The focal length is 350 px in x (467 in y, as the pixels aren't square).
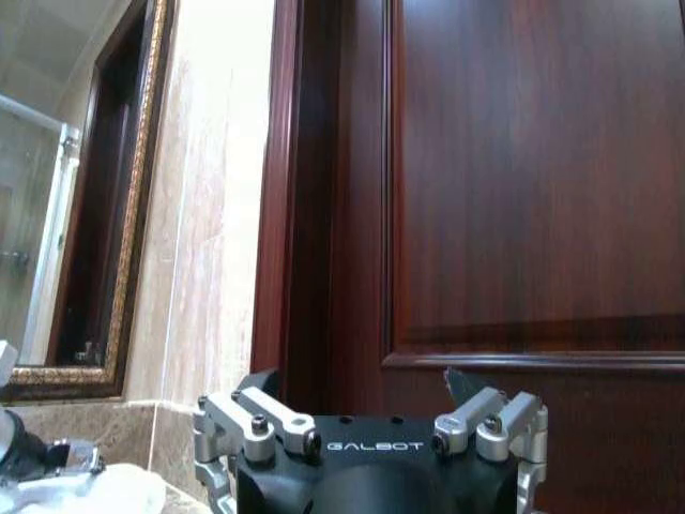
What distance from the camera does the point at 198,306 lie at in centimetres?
77.2

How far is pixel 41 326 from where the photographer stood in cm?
152.5

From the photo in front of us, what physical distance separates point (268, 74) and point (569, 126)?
1.892 ft

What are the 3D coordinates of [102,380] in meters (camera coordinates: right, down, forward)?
(-0.509, 0.183, 0.722)

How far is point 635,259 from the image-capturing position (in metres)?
0.370

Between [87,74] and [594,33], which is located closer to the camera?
[594,33]

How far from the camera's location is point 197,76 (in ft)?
3.096

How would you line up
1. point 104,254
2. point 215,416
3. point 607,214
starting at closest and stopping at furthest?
point 215,416, point 607,214, point 104,254

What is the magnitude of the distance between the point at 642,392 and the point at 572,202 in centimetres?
16.9

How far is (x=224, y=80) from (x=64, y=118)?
1329 millimetres

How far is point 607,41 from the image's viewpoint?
0.426 m

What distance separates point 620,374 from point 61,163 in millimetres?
2194

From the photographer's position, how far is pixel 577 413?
0.377m

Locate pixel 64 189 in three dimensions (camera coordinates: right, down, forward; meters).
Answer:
(-1.356, -0.267, 1.668)

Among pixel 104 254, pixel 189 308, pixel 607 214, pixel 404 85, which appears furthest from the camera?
pixel 104 254

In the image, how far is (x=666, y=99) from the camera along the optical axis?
378mm

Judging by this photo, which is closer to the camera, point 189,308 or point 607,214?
point 607,214

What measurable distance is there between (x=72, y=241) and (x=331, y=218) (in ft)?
4.486

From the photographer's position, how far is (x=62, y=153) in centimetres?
170.4

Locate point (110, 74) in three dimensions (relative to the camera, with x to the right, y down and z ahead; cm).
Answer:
(-103.5, -62.1, 152.2)

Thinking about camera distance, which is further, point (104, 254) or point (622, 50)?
point (104, 254)

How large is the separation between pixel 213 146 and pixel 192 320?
0.320m

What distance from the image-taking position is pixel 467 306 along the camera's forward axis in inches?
18.84
